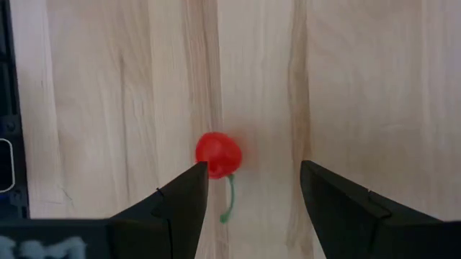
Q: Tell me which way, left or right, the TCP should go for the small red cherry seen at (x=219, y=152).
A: left
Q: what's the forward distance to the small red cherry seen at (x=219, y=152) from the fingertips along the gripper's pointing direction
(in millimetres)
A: 14
